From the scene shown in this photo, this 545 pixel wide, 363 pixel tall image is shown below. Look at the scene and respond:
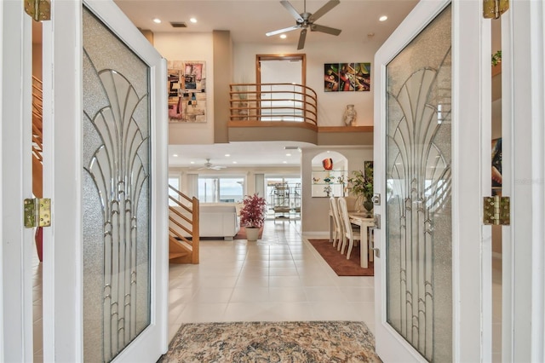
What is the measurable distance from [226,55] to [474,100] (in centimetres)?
579

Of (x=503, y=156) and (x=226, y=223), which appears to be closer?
(x=503, y=156)

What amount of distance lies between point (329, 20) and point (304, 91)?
5.08ft

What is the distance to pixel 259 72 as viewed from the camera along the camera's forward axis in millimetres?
6359

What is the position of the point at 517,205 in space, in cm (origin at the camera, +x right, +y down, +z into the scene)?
(85, 8, 87)

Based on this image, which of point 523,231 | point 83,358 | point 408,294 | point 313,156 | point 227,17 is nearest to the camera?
point 523,231

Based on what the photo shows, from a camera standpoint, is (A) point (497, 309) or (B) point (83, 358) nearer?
(B) point (83, 358)

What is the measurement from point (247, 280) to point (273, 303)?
2.35 ft

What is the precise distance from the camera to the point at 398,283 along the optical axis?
151 centimetres

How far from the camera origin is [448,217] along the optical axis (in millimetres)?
1139

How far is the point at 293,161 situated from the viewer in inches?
394

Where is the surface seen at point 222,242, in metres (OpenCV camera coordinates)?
(-1.05, 1.29, 5.32)

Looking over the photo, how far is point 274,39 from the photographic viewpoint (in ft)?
20.3

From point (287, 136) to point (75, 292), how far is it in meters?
4.75

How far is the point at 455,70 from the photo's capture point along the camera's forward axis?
1.05 meters

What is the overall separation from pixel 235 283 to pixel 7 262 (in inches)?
95.9

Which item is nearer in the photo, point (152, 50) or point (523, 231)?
point (523, 231)

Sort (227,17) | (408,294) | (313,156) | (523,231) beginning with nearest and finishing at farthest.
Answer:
(523,231), (408,294), (227,17), (313,156)

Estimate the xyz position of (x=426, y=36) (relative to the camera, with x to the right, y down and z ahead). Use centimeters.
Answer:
(79, -74, 129)

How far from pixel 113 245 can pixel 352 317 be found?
1.94 m

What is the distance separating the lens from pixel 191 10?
5094 mm

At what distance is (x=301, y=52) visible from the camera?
6.42m

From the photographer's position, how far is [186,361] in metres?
1.63
